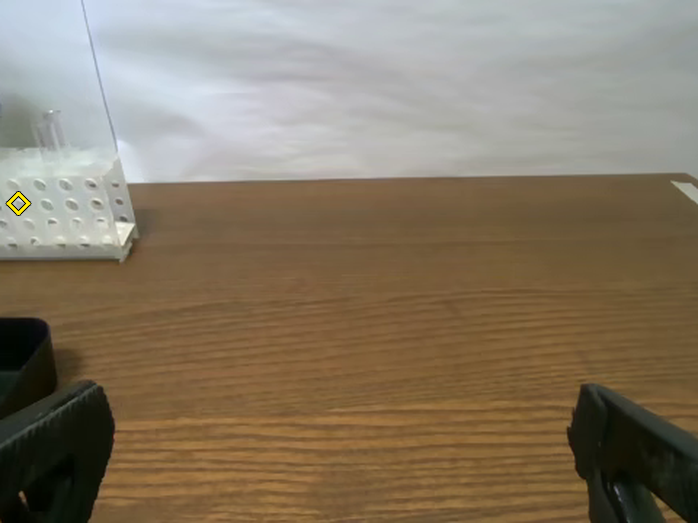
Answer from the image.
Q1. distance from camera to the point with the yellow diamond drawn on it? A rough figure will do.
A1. Somewhere near 17 inches.

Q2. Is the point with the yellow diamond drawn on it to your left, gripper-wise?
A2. Yep.

